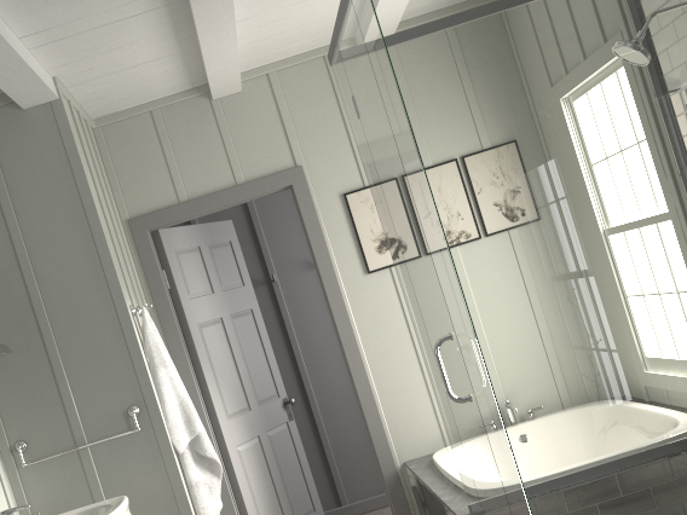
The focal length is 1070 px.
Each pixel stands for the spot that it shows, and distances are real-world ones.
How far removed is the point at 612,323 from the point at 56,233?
107 inches

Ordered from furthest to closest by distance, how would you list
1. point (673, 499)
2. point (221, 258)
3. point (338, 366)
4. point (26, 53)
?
point (338, 366), point (221, 258), point (26, 53), point (673, 499)

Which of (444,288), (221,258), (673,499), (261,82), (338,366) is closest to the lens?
(673,499)

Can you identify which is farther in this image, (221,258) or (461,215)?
(221,258)

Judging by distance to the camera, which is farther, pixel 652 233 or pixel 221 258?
pixel 221 258

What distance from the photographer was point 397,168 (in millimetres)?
3505

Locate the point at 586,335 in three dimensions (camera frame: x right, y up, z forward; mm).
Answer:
(681, -223, 3082)

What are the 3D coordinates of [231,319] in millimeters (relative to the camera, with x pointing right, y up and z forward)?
(-664, -369, 6309)

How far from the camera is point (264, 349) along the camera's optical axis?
654 cm

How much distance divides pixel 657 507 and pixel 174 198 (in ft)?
11.5

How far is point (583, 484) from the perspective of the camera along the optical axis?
3.05 m

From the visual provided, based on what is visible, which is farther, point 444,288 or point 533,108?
point 444,288

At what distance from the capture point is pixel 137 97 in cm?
571

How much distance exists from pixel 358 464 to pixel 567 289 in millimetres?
4324

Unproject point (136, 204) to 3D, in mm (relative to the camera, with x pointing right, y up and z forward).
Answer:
(-1145, 292, 5870)

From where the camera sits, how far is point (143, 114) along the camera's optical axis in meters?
5.90

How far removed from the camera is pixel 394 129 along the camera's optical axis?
334 centimetres

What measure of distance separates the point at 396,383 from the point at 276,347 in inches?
57.9

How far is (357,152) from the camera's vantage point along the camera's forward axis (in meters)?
5.97

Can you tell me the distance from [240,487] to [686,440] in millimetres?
3258

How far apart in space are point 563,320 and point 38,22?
231 centimetres

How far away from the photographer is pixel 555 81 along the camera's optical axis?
312cm

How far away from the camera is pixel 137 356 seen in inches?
189
